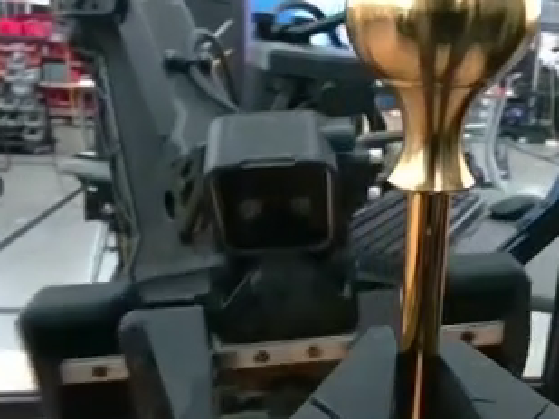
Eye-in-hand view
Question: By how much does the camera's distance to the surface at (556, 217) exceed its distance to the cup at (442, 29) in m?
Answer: 0.365

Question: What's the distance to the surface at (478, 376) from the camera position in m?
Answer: 0.079

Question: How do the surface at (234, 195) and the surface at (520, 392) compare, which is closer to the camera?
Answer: surface at (520, 392)

